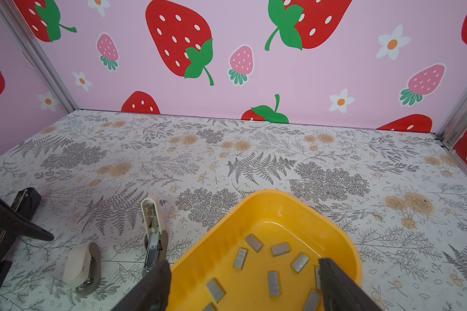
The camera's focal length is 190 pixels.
- The yellow tray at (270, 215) sits on which side of the fingers, left or right? Use a full sentence.
- To line up with the yellow tray, the gripper must shift right.
- How much reach is still needed along the approach axis to get level with the yellow tray? Round it. Use a full sentence.
- Measured along the approach axis, the fingertips are short of the yellow tray by 19 cm.
